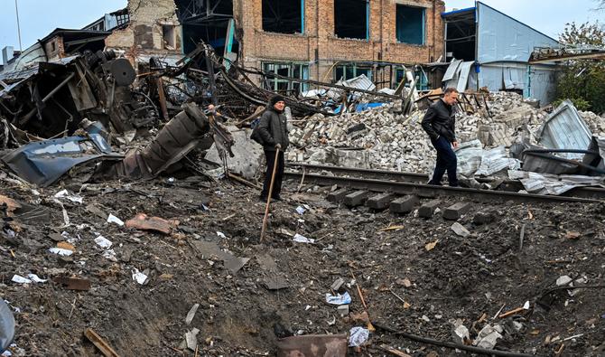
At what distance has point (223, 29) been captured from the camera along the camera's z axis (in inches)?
1219

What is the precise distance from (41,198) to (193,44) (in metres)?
25.7

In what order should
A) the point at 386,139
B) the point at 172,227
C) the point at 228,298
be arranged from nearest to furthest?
1. the point at 228,298
2. the point at 172,227
3. the point at 386,139

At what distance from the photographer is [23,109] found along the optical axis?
12.5 metres

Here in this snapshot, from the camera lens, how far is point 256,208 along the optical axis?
795 centimetres

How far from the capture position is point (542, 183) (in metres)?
7.84

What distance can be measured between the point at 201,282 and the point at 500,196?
4192 mm

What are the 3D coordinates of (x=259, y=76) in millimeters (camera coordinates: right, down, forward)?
(-1996, -4748, 25953)

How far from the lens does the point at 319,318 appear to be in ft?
18.4

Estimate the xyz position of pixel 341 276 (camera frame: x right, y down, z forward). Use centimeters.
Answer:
(45, 111, 632)

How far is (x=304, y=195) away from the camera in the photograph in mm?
9094

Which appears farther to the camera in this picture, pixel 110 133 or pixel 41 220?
pixel 110 133

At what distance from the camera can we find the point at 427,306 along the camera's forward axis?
559 cm

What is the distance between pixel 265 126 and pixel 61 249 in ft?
11.9

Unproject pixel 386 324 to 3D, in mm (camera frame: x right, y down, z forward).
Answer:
(821, 1438, 5480)

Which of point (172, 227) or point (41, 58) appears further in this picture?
point (41, 58)

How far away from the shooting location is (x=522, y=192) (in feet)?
26.1

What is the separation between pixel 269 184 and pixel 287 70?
20.9 metres

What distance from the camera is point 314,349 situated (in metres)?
5.13

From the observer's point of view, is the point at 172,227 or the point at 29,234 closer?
the point at 29,234

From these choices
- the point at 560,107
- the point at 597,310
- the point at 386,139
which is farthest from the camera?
the point at 386,139

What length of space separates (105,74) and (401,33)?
24737 mm

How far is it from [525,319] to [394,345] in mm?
1205
